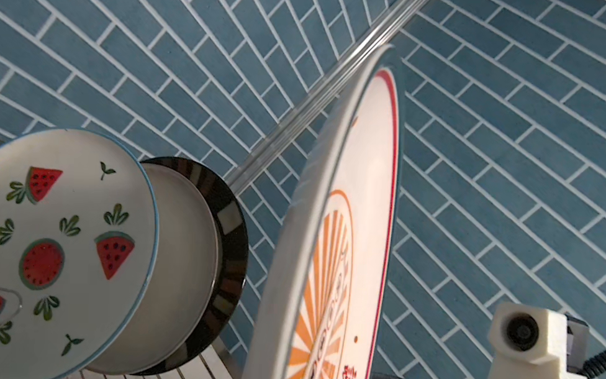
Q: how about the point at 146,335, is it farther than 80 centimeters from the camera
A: No
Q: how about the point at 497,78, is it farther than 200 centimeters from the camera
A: No
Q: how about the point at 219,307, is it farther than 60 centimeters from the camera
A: No
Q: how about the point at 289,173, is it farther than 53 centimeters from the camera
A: Yes
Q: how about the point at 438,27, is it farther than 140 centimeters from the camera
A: No
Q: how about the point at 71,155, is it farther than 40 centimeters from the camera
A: No
